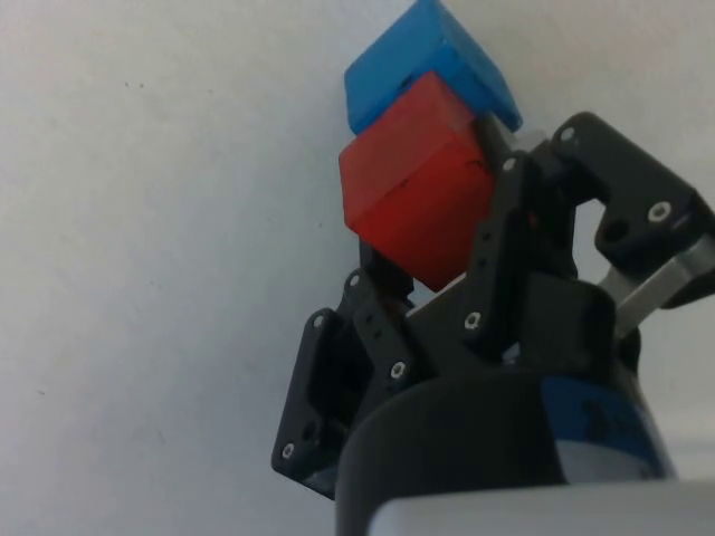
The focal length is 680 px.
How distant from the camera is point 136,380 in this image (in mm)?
432

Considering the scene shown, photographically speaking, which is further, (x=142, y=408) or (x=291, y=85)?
(x=142, y=408)

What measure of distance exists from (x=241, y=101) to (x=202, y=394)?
8.41 inches

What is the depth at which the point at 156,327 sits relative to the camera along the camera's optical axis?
402 millimetres

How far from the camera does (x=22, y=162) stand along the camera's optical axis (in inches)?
12.82

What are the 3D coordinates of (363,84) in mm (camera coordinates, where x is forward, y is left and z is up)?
(274, -2, 79)

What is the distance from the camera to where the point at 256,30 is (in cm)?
28.6

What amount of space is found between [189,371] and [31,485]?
182 millimetres

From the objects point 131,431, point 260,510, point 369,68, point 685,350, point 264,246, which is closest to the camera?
point 369,68

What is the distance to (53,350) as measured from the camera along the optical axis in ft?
1.348

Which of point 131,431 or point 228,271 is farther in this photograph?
point 131,431

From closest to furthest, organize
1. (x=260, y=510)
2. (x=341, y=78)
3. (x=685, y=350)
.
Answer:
(x=341, y=78), (x=685, y=350), (x=260, y=510)

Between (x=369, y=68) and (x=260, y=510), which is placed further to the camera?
(x=260, y=510)

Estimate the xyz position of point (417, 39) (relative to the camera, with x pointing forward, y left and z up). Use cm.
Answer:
(26.0, -2.2, 9.2)

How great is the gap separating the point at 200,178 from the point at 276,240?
0.052 metres

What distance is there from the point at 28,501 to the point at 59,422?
0.110 m

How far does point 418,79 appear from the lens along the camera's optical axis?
0.249m

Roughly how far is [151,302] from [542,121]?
0.761 ft

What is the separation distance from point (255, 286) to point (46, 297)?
11.6cm

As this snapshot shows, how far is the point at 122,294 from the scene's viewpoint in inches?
15.09

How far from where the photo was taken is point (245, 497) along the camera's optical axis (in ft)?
1.737

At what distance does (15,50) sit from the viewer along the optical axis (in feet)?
0.950

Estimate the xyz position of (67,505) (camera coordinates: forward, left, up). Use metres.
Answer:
(0.525, 0.224, -0.173)
